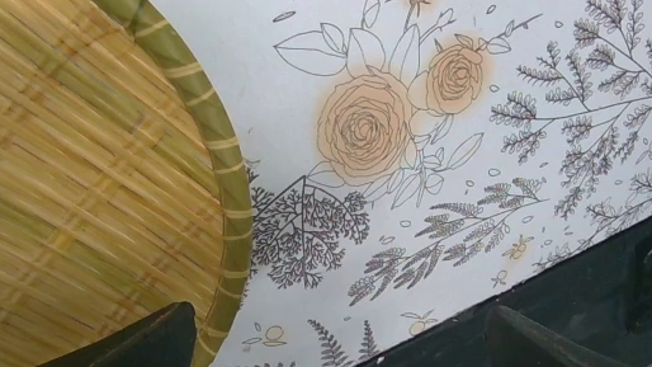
<question>What's the spacing between the jaw tips and the woven-straw plate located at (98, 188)?
(A) 1.7in
(B) 0.9in
(C) 3.1in
(D) 0.5in</question>
<answer>C</answer>
